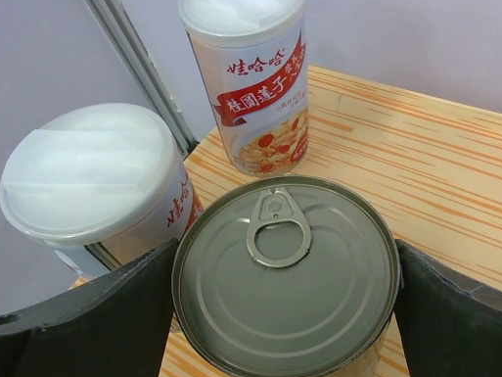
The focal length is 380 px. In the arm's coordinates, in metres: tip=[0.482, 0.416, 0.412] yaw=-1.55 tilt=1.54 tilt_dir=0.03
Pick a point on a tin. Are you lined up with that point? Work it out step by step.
Tin: at (285, 280)
Spot straight below the gripper: (281, 251)
Offset right in the picture ≈ 0.004 m
Offset up in the picture ≈ -0.024 m
Picture right, in the arm's axes = (cos(yaw), sin(yaw)) = (cos(-1.55), sin(-1.55)) = (0.021, -1.000)
Picture up, in the arm's axes = (-sin(yaw), cos(yaw)) = (1.000, 0.021)
Move = offset right × picture right + offset up × picture up = 0.004 × (0.021, -1.000) + (-0.024) × (1.000, 0.021) = (-0.024, -0.005) m
Target = tip + move = (0.482, 0.416) + (-0.024, -0.005) = (0.458, 0.411) m
Length of the move = √((-0.024)² + (-0.005)²) = 0.025 m
Lined up (within 0.02 m)? 0.025 ≥ 0.02, so no
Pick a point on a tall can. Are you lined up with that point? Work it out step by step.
Tall can: at (242, 19)
Spot straight below the gripper: (281, 251)
Offset right in the picture ≈ -0.014 m
Offset up in the picture ≈ 0.114 m
Picture right, in the arm's axes = (cos(yaw), sin(yaw)) = (cos(-1.55), sin(-1.55)) = (0.021, -1.000)
Picture up, in the arm's axes = (-sin(yaw), cos(yaw)) = (1.000, 0.021)
Move = offset right × picture right + offset up × picture up = -0.014 × (0.021, -1.000) + 0.114 × (1.000, 0.021) = (0.114, 0.016) m
Target = tip + move = (0.482, 0.416) + (0.114, 0.016) = (0.596, 0.432) m
Length of the move = √(0.114² + 0.016²) = 0.115 m
Lined up (within 0.02 m)? 0.115 ≥ 0.02, so no
